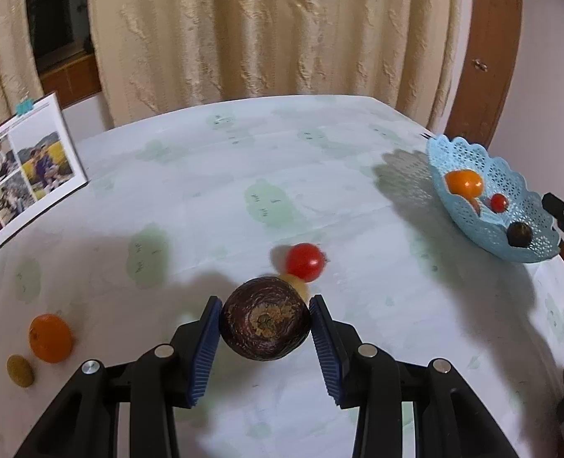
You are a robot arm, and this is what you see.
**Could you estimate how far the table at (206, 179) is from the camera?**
Roughly 27.0cm.

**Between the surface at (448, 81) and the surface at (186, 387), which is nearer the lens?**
The surface at (186, 387) is in front.

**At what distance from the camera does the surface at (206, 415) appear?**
It's 11.7cm away.

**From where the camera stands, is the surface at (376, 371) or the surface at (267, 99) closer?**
The surface at (376, 371) is closest.

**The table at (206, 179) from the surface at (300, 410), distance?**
Roughly 23.8cm in a straight line.

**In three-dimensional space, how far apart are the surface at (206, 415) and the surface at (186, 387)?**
Somewhere around 8.9cm.

